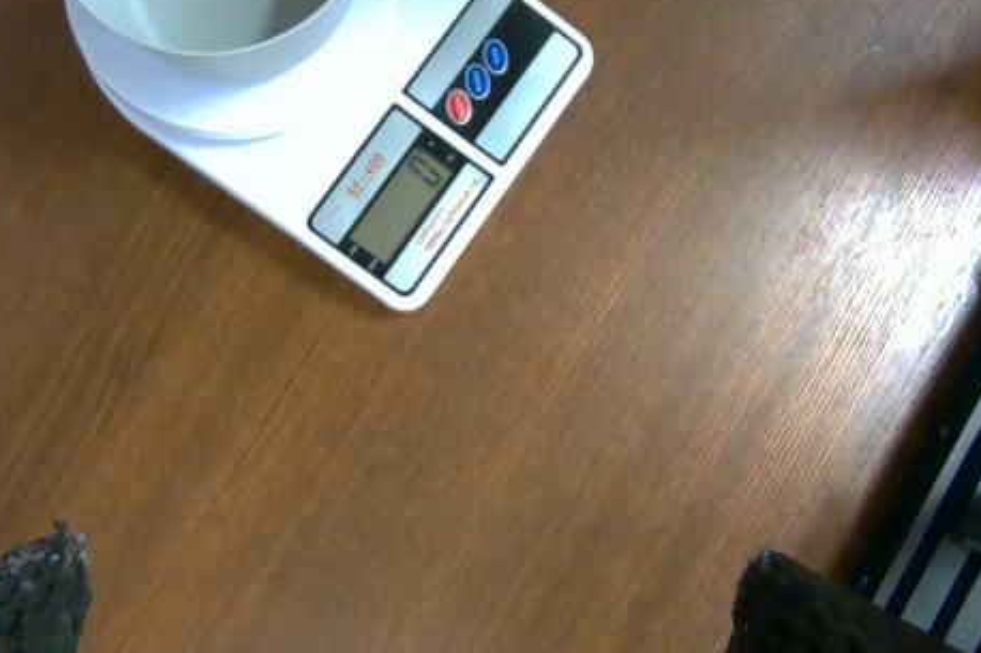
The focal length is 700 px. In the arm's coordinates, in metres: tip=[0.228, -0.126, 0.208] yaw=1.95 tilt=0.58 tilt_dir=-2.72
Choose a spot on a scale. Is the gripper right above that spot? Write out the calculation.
Scale: at (371, 146)
Going straight down, the gripper lands at: (433, 471)
Offset right in the picture: about -0.028 m
Offset up in the picture: about 0.141 m
Picture right, in the arm's axes = (cos(yaw), sin(yaw)) = (cos(1.95), sin(1.95)) = (-0.370, 0.929)
Picture up, in the arm's axes = (-sin(yaw), cos(yaw)) = (-0.929, -0.370)
Move = offset right * picture right + offset up * picture up = -0.028 * (-0.370, 0.929) + 0.141 * (-0.929, -0.370) = (-0.121, -0.078) m
Target = tip + move = (0.228, -0.126) + (-0.121, -0.078) = (0.107, -0.204) m
Distance to move = sqrt((-0.121)^2 + (-0.078)^2) = 0.144 m
Lined up (within 0.02 m)? 0.144 >= 0.02, so no
